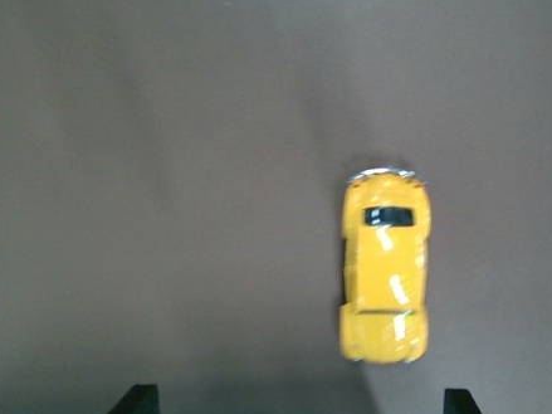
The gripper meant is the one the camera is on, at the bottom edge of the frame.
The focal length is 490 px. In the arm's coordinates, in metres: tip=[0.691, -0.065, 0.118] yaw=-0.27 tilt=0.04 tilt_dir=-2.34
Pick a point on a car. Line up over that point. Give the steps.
Car: at (385, 267)
Where the gripper would land: (320, 293)
Gap right in the image ≈ 0.035 m
Gap up in the image ≈ 0.022 m
Image right, in the arm's axes = (cos(yaw), sin(yaw)) = (cos(-0.27), sin(-0.27)) = (0.964, -0.267)
Image up, in the arm's axes = (-sin(yaw), cos(yaw)) = (0.267, 0.964)
Move = gap right × image right + gap up × image up = 0.035 × (0.964, -0.267) + 0.022 × (0.267, 0.964) = (0.040, 0.012) m
New position = tip + move = (0.691, -0.065) + (0.040, 0.012) = (0.731, -0.053) m
Length of the move = √(0.040² + 0.012²) = 0.042 m
Lined up before the move (within 0.02 m)? 0.042 ≥ 0.02, so no
